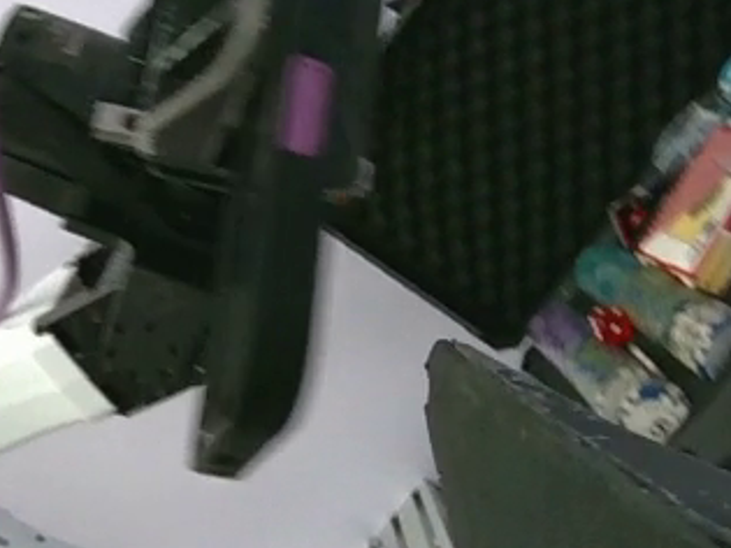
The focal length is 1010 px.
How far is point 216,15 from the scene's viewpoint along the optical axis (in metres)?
0.272

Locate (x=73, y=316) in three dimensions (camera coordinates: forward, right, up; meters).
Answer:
(0.399, -0.120, -0.018)

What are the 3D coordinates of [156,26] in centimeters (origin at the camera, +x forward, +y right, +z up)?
(28.5, -6.1, 7.2)

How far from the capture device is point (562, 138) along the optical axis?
0.748 meters

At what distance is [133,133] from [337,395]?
0.608 m

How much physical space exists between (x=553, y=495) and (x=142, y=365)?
31.3 centimetres

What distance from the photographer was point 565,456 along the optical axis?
106 millimetres

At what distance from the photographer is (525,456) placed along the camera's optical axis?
116mm

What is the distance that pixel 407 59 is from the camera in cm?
72.9

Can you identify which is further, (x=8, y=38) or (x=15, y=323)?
(x=15, y=323)

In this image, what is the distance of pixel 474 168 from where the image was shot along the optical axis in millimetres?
747

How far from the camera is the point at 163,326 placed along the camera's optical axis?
0.388 metres

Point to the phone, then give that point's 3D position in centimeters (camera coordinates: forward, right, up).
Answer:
(295, 161), at (16.0, -1.2, 1.8)

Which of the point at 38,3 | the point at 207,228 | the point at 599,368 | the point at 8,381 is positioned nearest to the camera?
the point at 207,228

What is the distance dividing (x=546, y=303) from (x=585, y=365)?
10.2 centimetres

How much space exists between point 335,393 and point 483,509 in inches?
28.97

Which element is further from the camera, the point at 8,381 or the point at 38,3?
the point at 38,3

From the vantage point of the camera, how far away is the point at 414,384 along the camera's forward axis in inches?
34.02
